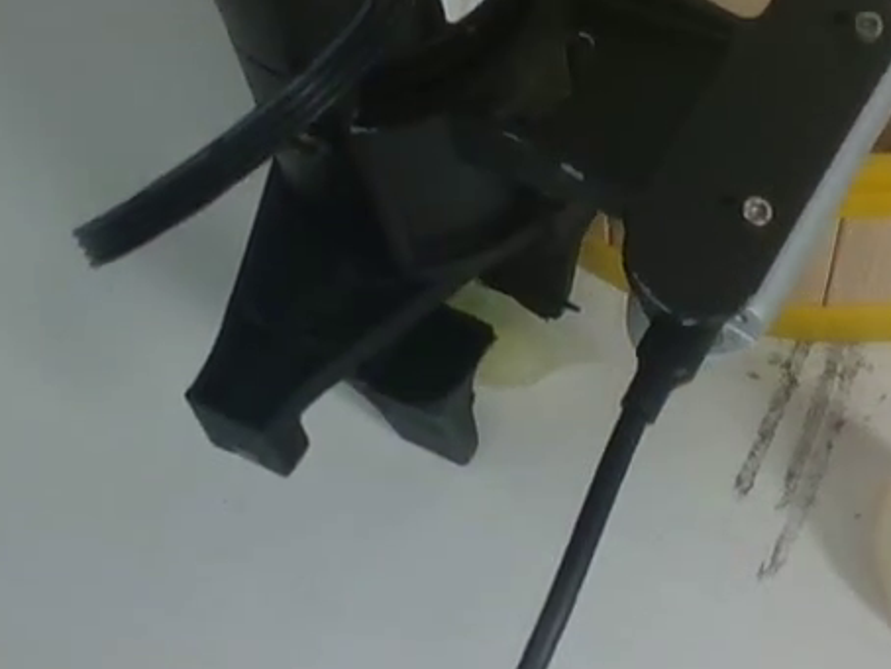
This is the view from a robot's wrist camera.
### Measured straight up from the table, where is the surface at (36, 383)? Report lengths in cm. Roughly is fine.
0

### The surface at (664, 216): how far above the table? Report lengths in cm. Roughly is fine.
13

